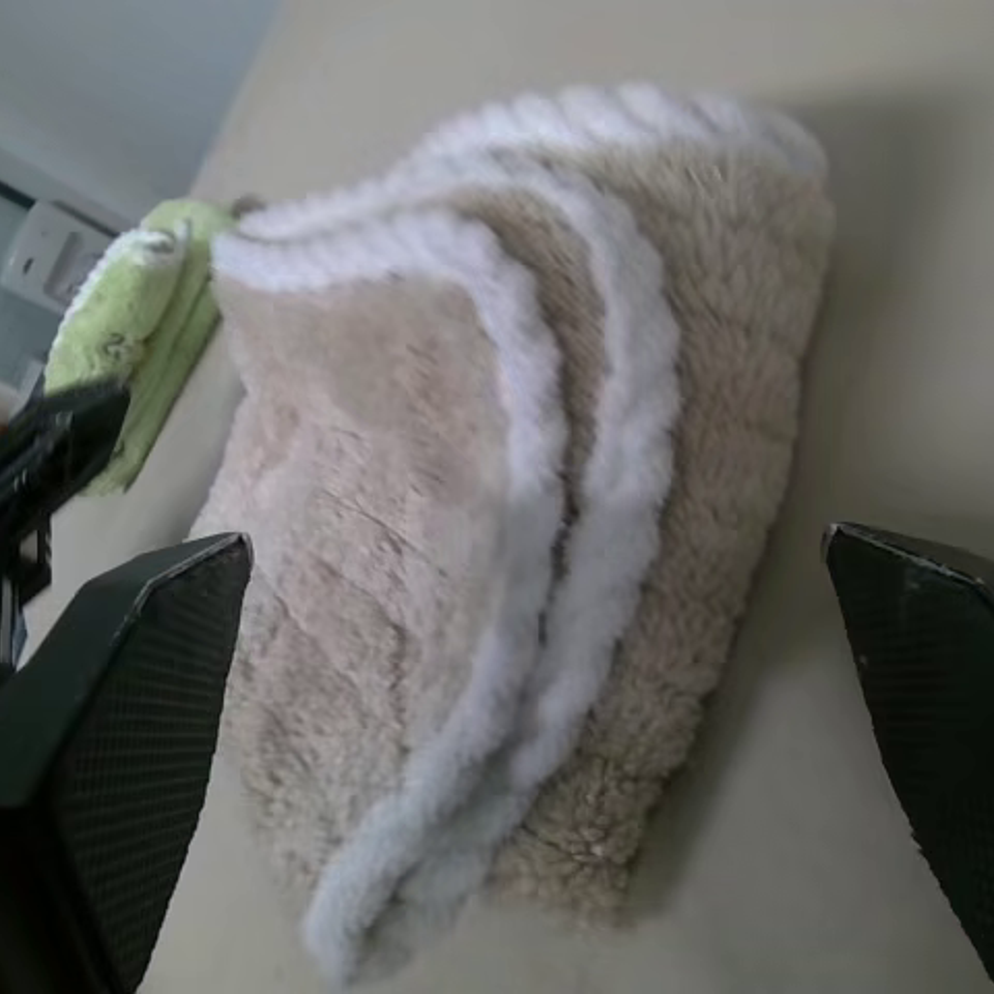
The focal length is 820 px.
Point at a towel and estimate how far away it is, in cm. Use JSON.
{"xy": [516, 539], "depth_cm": 10.5}
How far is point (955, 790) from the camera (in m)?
0.073
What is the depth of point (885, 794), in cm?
8.8
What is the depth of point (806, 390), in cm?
10.8
